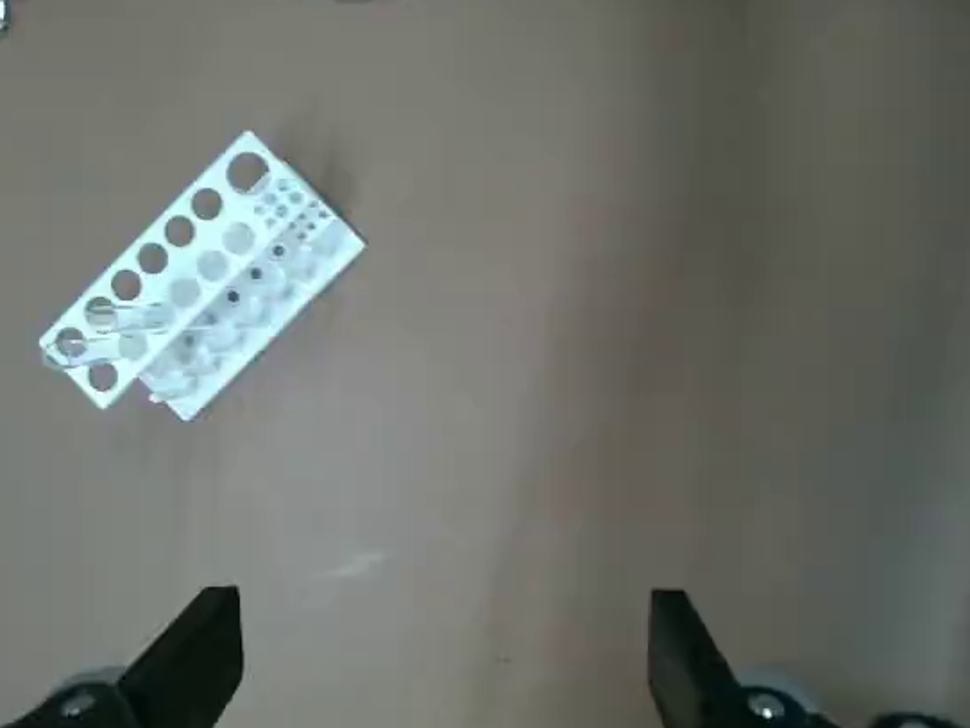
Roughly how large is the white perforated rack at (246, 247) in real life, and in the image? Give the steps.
Actual span ≈ 21.9 cm
Edge pixels: (93, 400), (308, 185)
Span in the image = √((308 - 93)² + (400 - 185)²) = 304 px
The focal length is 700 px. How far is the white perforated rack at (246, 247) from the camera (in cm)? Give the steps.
Distance = focal length × actual span / span in the image = 700 × 21.9 / 304 = 50.4 cm
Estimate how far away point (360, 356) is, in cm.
60.0
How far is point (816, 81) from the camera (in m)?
0.581
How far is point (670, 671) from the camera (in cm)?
12.0
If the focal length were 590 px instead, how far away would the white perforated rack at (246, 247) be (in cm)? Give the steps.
Distance = focal length × actual span / span in the image = 590 × 21.9 / 304 = 42.5 cm
